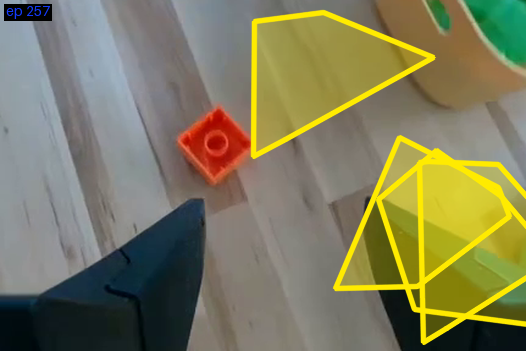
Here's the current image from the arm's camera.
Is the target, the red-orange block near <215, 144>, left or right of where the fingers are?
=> left
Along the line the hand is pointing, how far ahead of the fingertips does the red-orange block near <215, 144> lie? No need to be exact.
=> 11 cm
